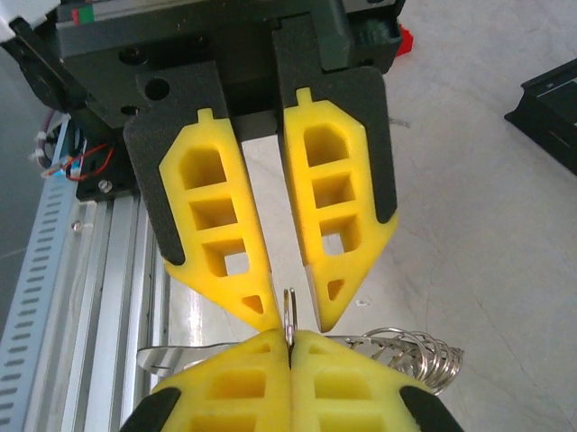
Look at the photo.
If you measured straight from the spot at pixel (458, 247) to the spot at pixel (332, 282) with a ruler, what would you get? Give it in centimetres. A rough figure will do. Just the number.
24
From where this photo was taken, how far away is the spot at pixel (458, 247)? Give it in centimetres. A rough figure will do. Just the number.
30
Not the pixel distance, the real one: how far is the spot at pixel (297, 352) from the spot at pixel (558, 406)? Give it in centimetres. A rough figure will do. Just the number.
26
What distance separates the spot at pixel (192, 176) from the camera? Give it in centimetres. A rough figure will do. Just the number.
9
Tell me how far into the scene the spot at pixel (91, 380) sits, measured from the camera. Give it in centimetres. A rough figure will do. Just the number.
29
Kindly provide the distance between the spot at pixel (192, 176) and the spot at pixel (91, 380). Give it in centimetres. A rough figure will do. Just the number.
28
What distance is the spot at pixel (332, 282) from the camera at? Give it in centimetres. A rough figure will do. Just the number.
10
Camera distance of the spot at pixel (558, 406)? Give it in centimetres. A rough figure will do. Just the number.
24
